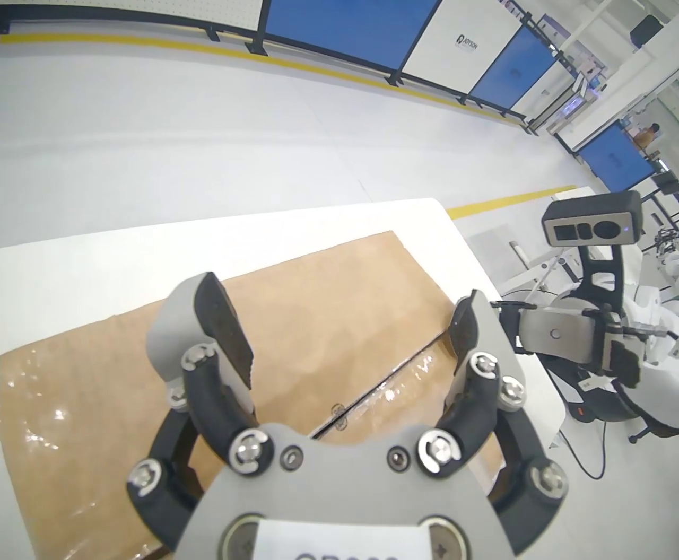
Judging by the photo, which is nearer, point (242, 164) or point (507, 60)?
point (242, 164)

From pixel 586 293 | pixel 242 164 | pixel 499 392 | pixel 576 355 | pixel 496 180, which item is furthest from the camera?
pixel 496 180

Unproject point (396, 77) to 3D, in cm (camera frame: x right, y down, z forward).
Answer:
(49.4, -204.7, 247.7)

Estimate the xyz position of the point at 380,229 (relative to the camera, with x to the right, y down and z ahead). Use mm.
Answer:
(68, -103, 519)

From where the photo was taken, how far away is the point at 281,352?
0.169 metres

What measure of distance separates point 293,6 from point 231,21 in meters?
0.444

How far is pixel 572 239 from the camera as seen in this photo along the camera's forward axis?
21.0 cm

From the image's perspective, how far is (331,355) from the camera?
7.09 inches

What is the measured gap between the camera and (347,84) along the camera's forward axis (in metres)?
2.119

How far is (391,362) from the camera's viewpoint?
0.634ft

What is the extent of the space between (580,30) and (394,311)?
6.099 m

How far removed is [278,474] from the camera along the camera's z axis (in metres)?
0.056

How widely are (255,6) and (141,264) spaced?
223.9cm

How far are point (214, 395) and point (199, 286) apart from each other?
0.141 feet

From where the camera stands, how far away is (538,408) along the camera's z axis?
49.6 cm

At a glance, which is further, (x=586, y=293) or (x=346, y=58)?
(x=346, y=58)

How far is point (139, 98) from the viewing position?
119.1cm

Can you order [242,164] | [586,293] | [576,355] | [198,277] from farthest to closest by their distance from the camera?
[242,164], [586,293], [576,355], [198,277]

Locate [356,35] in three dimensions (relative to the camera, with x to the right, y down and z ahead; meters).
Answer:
(0.071, -2.044, 2.010)

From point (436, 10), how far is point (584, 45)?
3.694 m

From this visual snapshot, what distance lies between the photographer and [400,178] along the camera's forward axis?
72.25 inches

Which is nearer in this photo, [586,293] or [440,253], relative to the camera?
[586,293]

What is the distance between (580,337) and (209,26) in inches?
97.39
